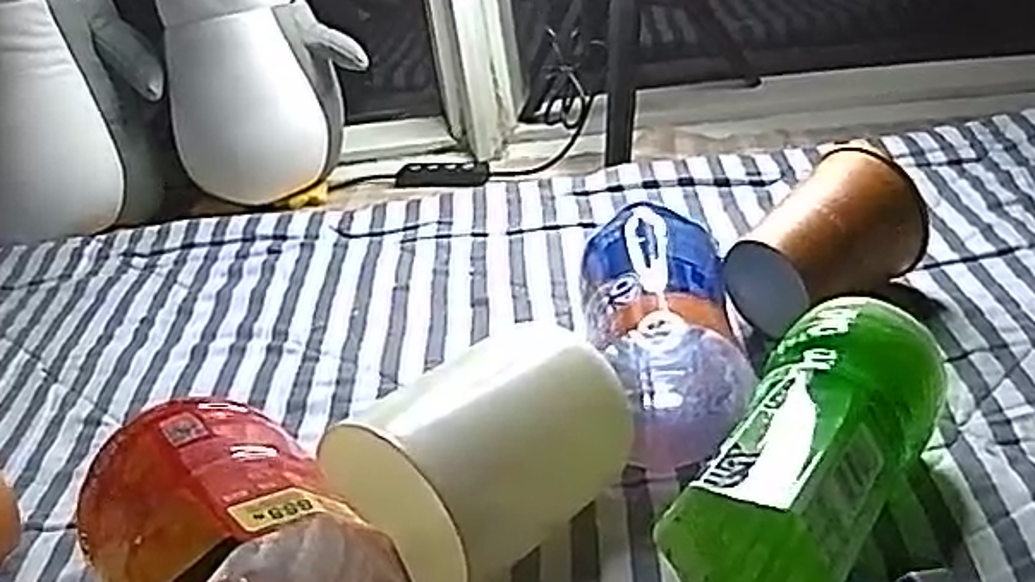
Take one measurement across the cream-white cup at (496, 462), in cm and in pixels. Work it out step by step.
True size: about 6.9 cm
Opposite edges: (434, 370), (546, 536)
Apparent size = sqrt((546 - 434)^2 + (536 - 370)^2) = 200 px
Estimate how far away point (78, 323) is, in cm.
61.6
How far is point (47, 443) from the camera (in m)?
0.502
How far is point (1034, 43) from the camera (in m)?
0.778
